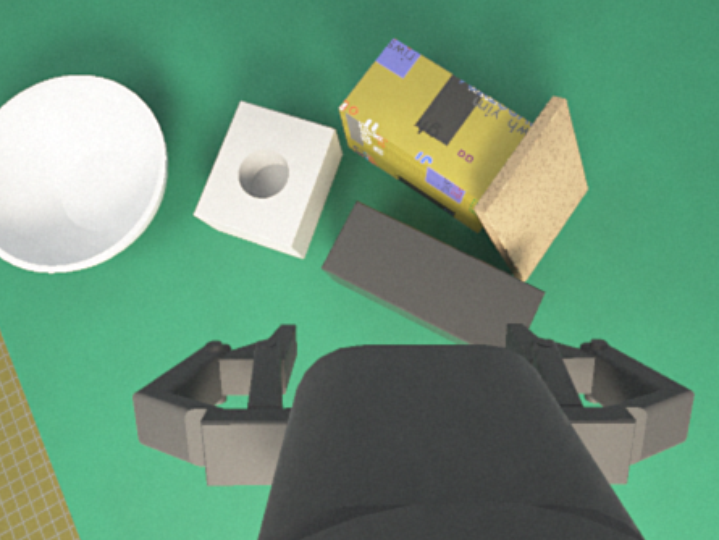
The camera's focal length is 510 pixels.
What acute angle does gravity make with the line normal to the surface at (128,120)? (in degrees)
51 deg
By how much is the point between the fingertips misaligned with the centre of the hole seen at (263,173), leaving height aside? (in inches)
4.4 inches
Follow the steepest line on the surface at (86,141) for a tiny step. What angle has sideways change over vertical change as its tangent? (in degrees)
50 deg
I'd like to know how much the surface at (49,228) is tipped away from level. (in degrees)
43 deg
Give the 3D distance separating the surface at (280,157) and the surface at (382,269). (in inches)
3.6 inches
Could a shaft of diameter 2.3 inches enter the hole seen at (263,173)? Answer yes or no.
no
